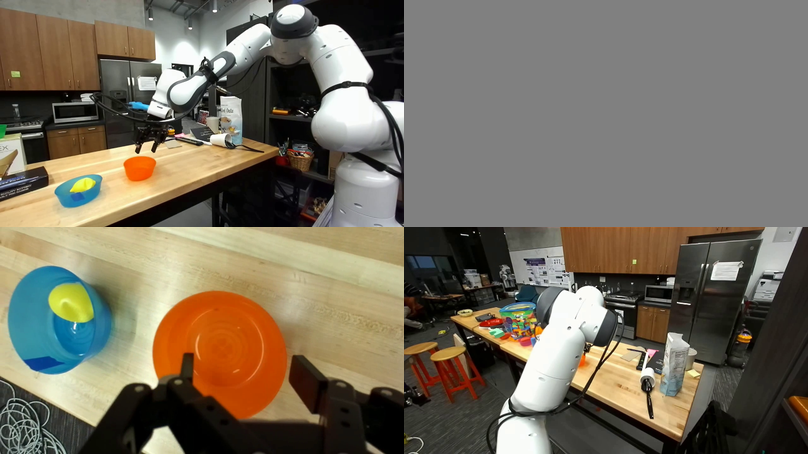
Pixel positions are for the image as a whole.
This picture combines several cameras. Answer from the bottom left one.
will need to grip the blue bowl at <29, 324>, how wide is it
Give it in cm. around 11.7 cm
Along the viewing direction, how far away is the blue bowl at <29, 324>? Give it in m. around 0.280 m
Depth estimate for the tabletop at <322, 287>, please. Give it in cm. around 22.9 cm
